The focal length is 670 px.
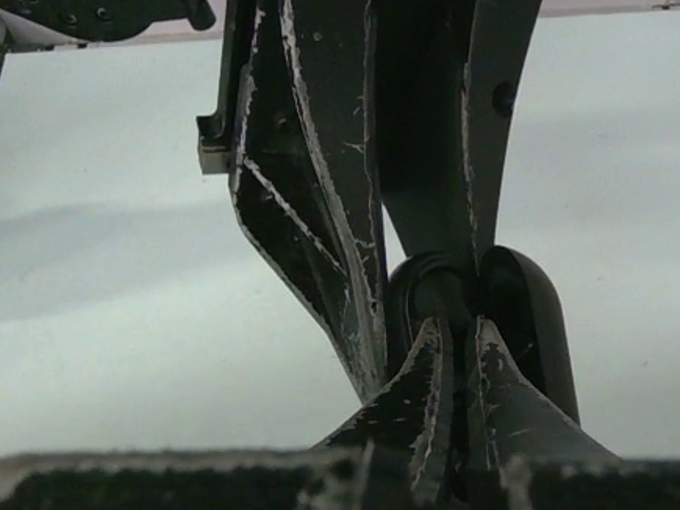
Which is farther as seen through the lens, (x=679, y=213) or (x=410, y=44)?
(x=679, y=213)

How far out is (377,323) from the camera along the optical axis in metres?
0.170

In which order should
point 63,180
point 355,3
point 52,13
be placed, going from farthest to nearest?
point 63,180 → point 52,13 → point 355,3

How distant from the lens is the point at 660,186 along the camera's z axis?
55.3 centimetres

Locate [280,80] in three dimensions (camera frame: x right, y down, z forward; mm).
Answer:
(-14, -45, 179)

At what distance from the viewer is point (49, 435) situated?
1.584 ft

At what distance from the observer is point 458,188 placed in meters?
0.179

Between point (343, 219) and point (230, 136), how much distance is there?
57mm

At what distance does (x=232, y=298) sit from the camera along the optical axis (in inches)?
20.72

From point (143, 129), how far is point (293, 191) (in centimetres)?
46.7

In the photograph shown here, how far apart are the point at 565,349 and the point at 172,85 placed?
55.9 cm

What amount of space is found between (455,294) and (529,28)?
0.238ft

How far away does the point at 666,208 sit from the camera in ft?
1.772

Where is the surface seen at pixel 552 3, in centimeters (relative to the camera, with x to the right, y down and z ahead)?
(24.3, -28.8, 73.9)

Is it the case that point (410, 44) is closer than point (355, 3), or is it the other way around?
point (355, 3)

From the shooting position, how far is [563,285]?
0.508 m

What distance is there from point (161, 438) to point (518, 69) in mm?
381

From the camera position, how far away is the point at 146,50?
2.214 feet

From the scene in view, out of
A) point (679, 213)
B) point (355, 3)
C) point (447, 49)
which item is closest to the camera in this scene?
point (355, 3)

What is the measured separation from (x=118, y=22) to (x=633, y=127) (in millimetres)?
484

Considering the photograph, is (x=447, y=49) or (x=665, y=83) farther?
(x=665, y=83)

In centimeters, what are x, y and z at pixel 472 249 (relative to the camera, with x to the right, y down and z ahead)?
(3.6, -0.1, 17.6)

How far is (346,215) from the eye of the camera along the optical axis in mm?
166
